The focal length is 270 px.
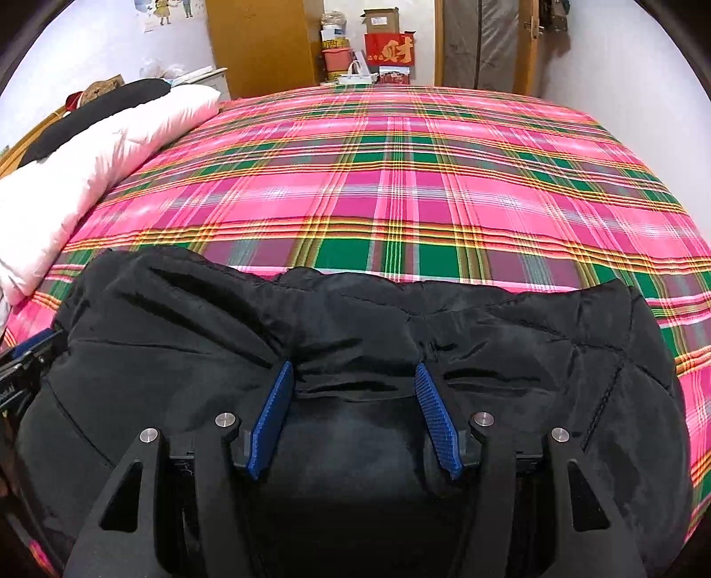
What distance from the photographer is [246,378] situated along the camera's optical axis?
0.448ft

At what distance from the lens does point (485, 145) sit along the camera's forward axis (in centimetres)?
36.4

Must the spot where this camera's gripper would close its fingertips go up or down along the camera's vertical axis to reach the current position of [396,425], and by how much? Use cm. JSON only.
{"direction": "down", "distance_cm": 2.4}

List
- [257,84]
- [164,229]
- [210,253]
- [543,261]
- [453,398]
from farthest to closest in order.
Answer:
[257,84], [164,229], [210,253], [543,261], [453,398]

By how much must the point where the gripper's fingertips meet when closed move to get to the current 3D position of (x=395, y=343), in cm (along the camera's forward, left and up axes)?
(1.0, -2.0, 1.3)

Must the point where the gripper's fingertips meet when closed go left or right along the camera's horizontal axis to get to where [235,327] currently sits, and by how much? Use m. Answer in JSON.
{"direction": "left", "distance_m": 0.071}

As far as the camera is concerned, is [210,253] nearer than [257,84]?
Yes

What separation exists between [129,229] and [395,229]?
1.326ft

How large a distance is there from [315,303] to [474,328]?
94 millimetres

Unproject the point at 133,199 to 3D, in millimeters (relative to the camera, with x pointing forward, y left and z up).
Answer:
(387, 442, 198)

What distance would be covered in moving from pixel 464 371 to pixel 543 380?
57mm

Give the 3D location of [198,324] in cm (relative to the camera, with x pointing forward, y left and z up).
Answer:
(14.8, 9.6, -1.6)

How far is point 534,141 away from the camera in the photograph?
0.379m

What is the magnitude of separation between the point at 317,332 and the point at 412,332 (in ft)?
0.166

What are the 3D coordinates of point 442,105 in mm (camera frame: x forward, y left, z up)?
(514, -215, 466)

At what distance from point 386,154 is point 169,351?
35.4cm

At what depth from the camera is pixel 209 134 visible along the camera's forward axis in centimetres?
56.9

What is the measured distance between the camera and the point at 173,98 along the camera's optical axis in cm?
53.6

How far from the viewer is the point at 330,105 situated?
1.852 feet

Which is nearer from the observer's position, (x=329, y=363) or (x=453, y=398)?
(x=453, y=398)

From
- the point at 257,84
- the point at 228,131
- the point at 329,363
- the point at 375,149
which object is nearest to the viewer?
the point at 329,363

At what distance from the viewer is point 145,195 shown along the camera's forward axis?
381mm

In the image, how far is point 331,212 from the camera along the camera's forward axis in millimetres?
265

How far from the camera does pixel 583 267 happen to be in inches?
7.74

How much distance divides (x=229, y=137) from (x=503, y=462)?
693 mm

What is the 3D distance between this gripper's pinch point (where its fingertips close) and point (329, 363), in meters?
0.017
